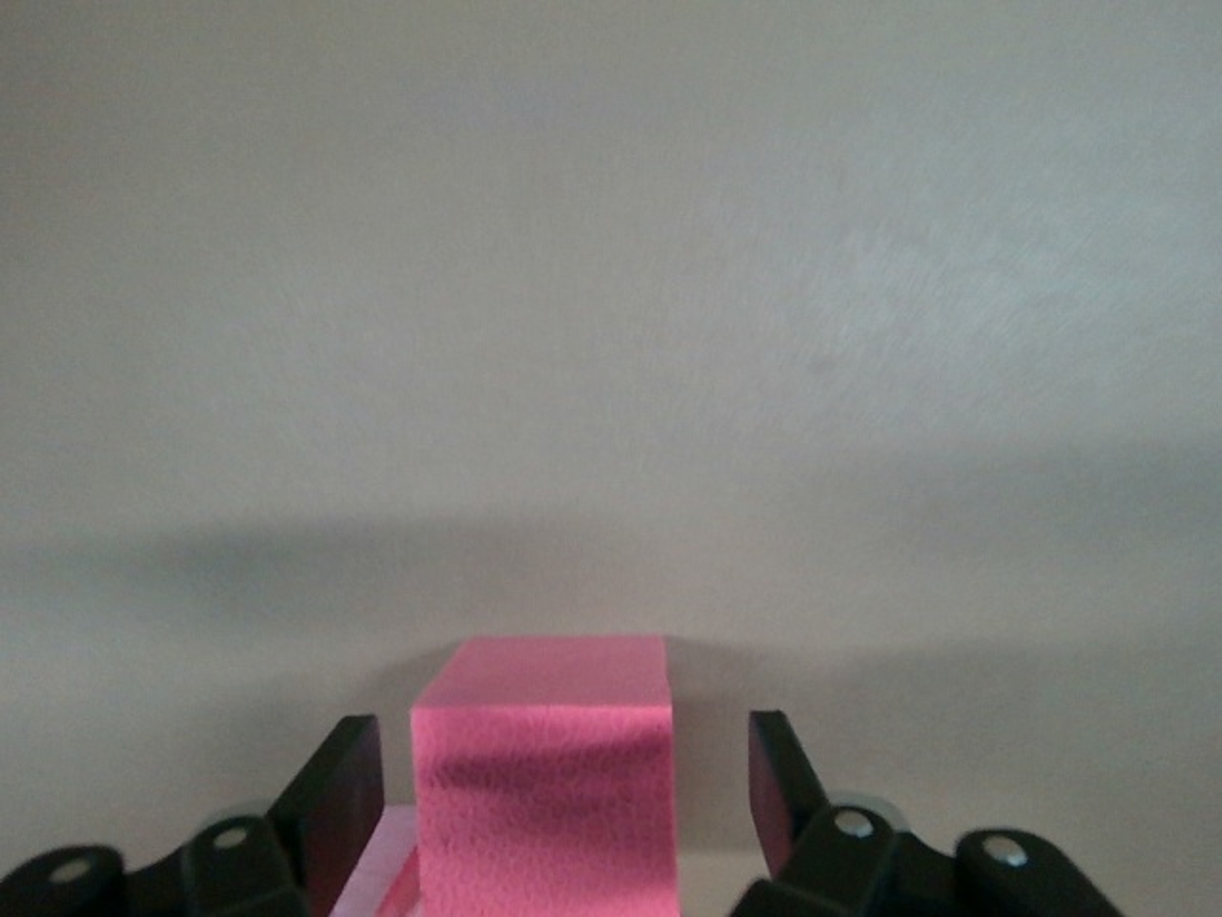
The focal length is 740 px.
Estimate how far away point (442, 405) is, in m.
0.221
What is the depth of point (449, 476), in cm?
22.2
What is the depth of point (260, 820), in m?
0.111
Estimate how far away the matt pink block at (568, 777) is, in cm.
16.2
